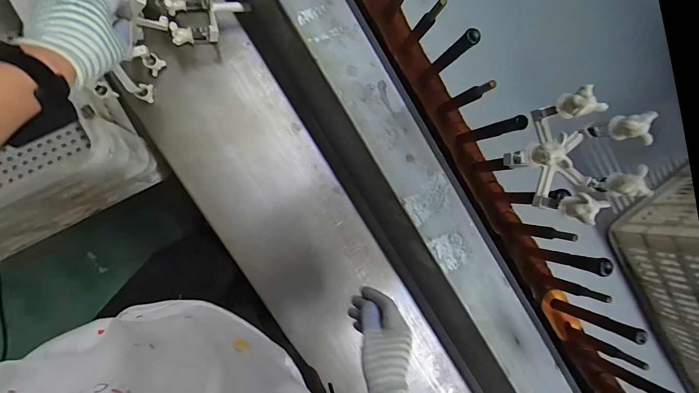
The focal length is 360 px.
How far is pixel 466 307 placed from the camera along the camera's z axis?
1.873 feet

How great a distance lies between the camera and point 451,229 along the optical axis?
56.7 cm

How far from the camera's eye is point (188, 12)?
64.4cm

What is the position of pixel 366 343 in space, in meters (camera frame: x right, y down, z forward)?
(0.024, 0.200, 0.490)

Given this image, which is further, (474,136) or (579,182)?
(474,136)

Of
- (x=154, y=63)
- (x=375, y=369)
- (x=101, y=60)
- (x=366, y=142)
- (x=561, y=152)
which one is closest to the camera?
(x=561, y=152)

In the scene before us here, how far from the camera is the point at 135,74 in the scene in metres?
0.62

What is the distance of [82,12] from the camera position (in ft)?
1.24

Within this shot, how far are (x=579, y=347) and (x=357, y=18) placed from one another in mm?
625

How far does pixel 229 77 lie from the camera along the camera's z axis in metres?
0.64

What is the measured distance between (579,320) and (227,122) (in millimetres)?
647

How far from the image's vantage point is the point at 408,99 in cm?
54.9

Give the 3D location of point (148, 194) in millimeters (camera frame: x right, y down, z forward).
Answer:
(-678, -7, 1213)

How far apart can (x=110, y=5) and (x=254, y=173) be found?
326 millimetres

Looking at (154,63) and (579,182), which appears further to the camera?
(154,63)

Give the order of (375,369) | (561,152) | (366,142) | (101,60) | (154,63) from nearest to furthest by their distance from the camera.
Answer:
(561,152)
(101,60)
(375,369)
(366,142)
(154,63)

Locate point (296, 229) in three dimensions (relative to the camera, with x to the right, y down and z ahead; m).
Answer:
(-0.103, 0.065, 0.699)

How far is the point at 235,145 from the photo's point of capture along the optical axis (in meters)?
0.65

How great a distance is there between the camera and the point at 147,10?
586mm

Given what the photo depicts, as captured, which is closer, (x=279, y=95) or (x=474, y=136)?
(x=474, y=136)

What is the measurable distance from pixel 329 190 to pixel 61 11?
17.85 inches

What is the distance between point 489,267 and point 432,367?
284mm

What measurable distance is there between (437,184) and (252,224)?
346 mm
